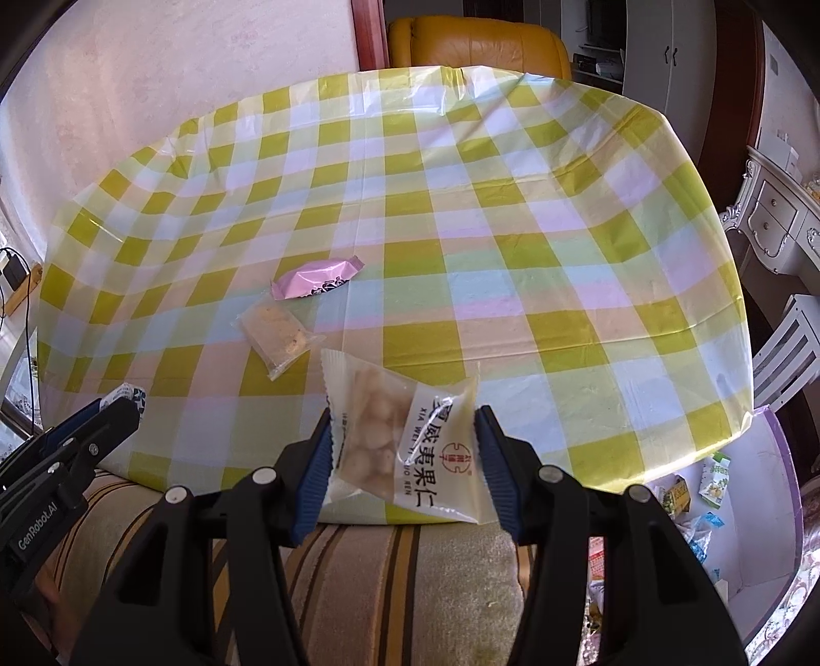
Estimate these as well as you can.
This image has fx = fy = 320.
- which nearer the white nut packet near (405, 444) or the pink packet near (320, 276): the white nut packet
- real length of the pink packet near (320, 276): 84 mm
